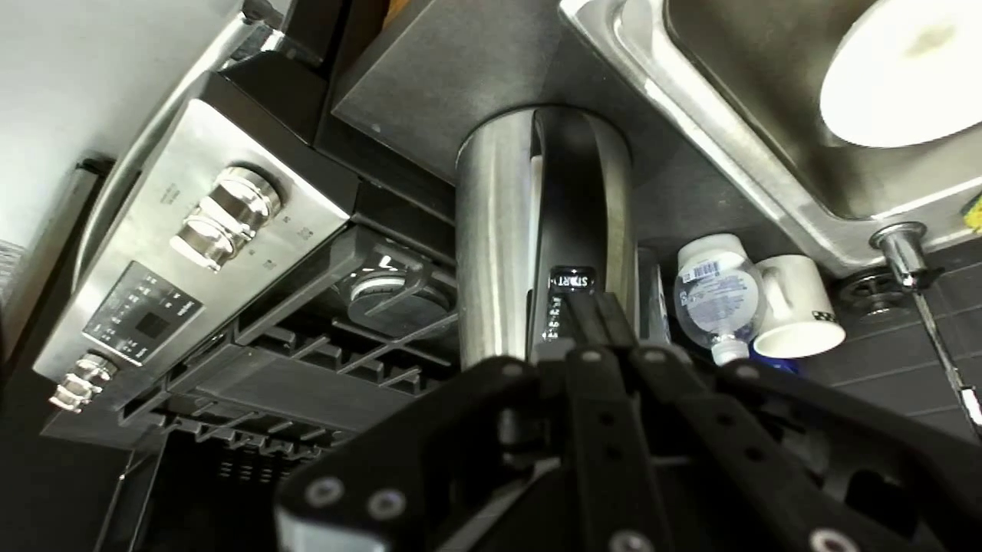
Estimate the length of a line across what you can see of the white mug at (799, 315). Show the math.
True size ≈ 10.9 cm
Edges: (799, 255), (799, 357)
Size in the image = 357 - 255 = 102 px
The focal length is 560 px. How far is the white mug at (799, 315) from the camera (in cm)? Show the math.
Depth = focal length * true size / size in the image = 560 * 10.9 / 102 = 59.8 cm
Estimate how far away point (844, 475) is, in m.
0.105
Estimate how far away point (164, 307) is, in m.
0.626
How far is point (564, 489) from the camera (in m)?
0.090
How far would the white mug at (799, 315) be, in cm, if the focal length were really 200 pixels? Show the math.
Depth = focal length * true size / size in the image = 200 * 10.9 / 102 = 21.4 cm
